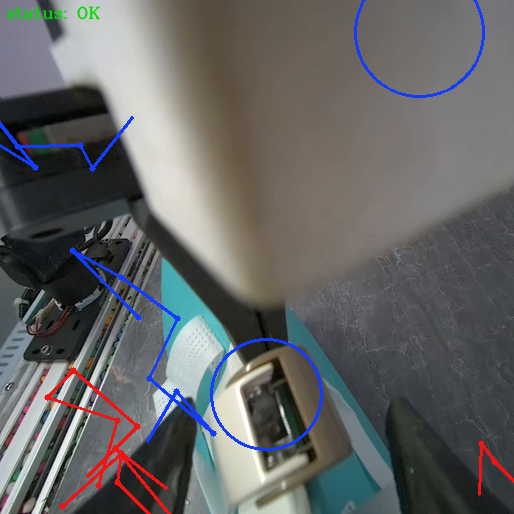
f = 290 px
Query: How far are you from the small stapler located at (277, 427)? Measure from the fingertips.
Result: Roughly 0.019 m.
